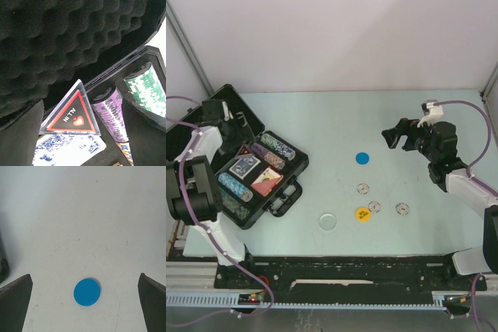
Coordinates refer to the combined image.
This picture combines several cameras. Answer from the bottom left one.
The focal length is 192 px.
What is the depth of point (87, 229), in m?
0.409
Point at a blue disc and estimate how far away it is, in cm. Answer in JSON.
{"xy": [87, 291], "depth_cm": 34.5}
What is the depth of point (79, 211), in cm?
44.2
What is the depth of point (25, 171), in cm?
61.8
